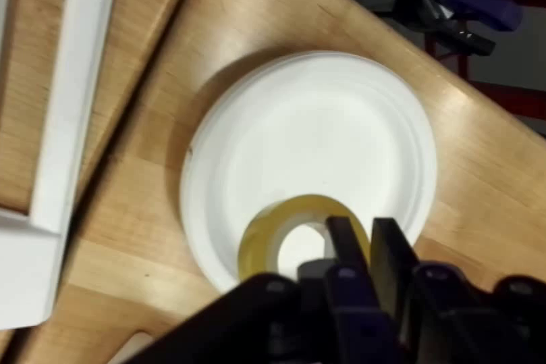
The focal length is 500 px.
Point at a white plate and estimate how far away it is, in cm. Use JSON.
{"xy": [314, 127], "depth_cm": 27.2}
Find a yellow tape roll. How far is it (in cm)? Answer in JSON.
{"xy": [302, 211], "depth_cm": 17.7}
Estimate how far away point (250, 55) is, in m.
0.256
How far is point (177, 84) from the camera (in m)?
0.249
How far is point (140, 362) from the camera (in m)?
0.093
